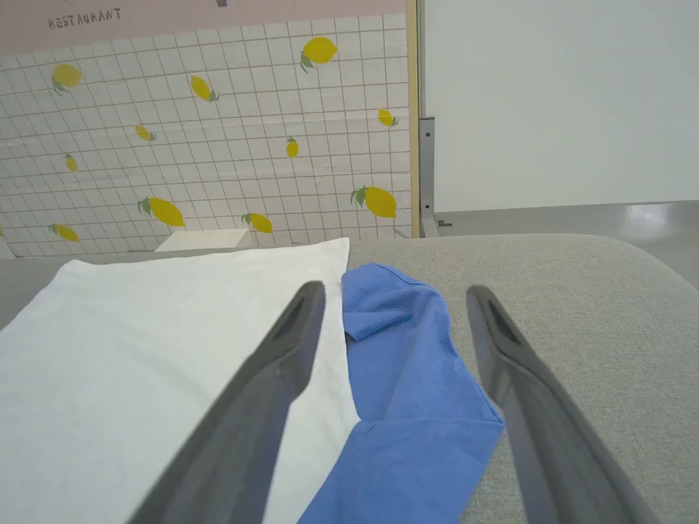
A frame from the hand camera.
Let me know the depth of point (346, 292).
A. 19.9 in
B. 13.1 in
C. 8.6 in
B
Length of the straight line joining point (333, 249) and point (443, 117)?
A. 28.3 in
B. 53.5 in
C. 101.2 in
A
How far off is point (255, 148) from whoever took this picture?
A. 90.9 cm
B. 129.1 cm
A
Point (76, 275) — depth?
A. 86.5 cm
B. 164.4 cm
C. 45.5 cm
C
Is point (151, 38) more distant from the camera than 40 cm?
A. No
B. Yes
B
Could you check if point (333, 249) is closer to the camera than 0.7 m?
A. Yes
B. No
A
